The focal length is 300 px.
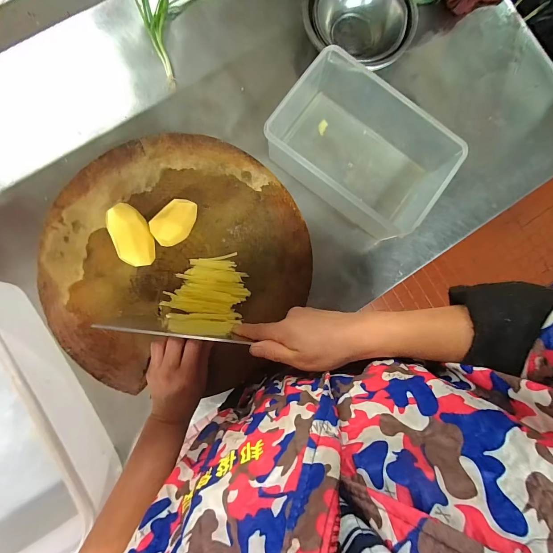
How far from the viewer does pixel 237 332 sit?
1.195ft

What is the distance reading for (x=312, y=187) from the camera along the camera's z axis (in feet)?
1.84

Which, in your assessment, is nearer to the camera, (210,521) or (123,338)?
(210,521)

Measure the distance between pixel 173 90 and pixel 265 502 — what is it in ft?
2.17

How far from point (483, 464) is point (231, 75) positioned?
68.5 centimetres

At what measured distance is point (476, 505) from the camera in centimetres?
14.1

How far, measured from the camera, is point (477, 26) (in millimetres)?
625

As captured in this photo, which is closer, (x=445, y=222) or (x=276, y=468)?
(x=276, y=468)

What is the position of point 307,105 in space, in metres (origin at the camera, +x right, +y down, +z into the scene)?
(0.062, -0.337, 0.579)

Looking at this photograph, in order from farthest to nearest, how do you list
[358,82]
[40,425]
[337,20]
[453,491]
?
1. [337,20]
2. [358,82]
3. [40,425]
4. [453,491]

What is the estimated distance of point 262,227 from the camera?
463 millimetres

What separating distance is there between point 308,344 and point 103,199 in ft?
1.25

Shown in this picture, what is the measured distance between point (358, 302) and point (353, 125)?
0.35 m

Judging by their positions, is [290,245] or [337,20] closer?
[290,245]

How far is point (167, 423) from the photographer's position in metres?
0.38

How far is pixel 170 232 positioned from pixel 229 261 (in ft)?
0.31

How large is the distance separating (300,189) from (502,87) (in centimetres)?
49.2

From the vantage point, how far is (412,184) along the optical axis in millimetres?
584

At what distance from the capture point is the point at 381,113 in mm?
550

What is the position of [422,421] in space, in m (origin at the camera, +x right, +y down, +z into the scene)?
(0.095, 0.095, 0.192)

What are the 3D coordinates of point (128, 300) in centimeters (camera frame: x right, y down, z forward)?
(-22.1, 3.6, 44.1)

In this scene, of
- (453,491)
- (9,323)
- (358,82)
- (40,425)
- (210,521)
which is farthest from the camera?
(358,82)

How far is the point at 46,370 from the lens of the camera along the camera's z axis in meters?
0.45
